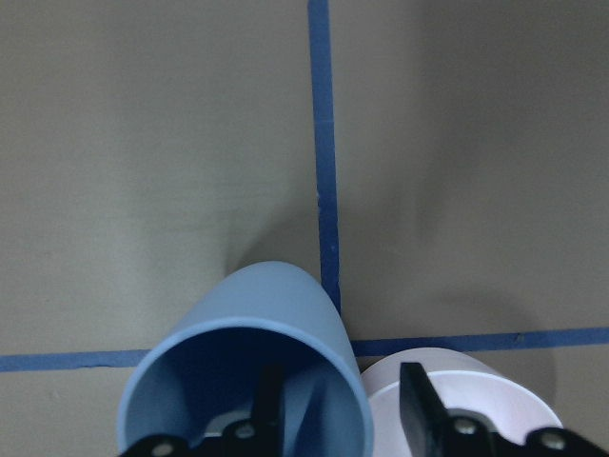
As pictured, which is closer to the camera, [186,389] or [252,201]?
[186,389]

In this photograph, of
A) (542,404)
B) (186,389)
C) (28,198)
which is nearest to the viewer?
(186,389)

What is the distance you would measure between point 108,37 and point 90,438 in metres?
0.221

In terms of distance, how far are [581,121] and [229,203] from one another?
0.180 metres

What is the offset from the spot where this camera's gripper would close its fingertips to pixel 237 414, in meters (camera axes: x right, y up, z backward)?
(-0.043, -0.024, -0.033)

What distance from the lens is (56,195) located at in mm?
226

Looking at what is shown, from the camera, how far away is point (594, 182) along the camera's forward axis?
0.729ft

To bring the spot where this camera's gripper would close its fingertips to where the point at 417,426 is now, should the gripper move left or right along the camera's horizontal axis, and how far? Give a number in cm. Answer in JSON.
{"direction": "right", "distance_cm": 1.9}

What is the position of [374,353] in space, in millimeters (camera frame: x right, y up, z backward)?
(36, -69, -242)

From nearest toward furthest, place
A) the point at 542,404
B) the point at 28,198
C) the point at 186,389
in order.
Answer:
1. the point at 186,389
2. the point at 542,404
3. the point at 28,198

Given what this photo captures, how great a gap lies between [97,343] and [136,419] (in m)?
0.115

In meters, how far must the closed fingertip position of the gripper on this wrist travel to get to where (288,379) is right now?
0.068

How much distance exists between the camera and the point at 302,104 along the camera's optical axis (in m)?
0.216

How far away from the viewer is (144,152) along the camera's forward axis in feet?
0.726

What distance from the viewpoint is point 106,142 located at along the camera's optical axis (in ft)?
0.723

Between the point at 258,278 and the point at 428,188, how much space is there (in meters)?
0.099

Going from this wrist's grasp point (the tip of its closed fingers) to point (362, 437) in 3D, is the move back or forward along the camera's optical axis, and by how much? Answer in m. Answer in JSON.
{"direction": "back", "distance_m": 0.027}

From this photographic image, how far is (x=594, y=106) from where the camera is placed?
214 millimetres

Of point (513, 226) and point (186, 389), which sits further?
point (513, 226)

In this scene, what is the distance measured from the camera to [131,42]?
0.210 metres

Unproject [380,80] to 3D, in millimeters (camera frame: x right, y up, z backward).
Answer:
(35, 71, -213)

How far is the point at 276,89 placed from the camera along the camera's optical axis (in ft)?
0.703

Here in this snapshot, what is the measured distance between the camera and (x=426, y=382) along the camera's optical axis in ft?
0.448

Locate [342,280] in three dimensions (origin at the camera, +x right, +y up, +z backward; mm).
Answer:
(18, -28, -234)

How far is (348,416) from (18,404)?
207 mm

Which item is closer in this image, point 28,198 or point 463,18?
point 463,18

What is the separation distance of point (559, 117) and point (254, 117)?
0.491ft
